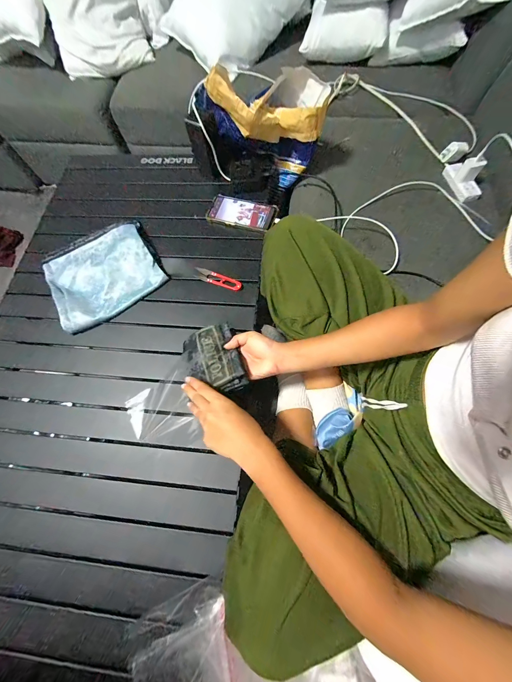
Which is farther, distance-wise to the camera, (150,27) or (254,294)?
(150,27)

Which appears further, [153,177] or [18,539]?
[153,177]

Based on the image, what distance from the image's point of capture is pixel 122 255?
578 mm

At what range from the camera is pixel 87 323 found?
53.5 cm

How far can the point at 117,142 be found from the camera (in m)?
1.033

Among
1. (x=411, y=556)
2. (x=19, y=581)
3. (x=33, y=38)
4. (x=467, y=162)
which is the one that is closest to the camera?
(x=411, y=556)

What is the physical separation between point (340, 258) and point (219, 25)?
1.023 metres

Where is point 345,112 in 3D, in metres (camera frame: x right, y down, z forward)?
(0.281, -0.717, 0.798)

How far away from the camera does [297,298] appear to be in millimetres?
440

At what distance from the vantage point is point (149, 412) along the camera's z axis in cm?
48.3

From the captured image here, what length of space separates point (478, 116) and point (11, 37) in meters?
1.605

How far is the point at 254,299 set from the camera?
554 mm

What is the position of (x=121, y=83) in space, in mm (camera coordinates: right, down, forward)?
(-504, -963, 952)

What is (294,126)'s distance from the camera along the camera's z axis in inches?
23.33

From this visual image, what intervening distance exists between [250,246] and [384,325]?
357 mm

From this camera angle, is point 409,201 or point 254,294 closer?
point 254,294

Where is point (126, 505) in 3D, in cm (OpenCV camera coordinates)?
(-22.1, 28.1, 43.5)

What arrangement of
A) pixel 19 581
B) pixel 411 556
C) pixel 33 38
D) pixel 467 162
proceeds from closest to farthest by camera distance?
pixel 411 556 → pixel 19 581 → pixel 467 162 → pixel 33 38

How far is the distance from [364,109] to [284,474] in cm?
107.2

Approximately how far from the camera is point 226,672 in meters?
0.327

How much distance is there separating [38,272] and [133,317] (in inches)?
11.44

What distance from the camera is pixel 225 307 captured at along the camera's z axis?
1.807ft

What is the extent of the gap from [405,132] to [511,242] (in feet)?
2.730
